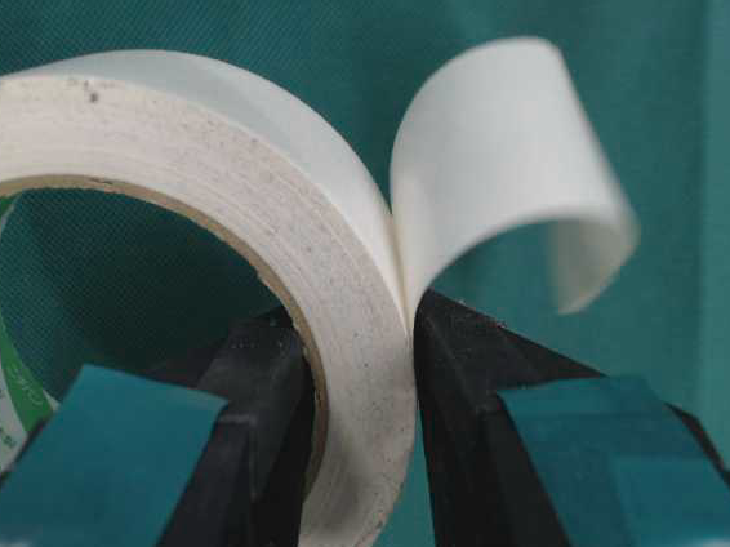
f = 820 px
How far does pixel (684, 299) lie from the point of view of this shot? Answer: Pixel (684, 299) sits about 24 centimeters away.
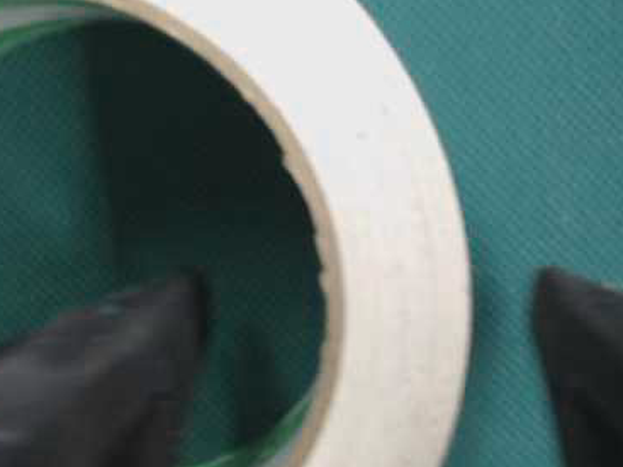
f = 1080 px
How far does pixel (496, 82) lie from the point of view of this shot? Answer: Pixel (496, 82) sits about 18 centimeters away.
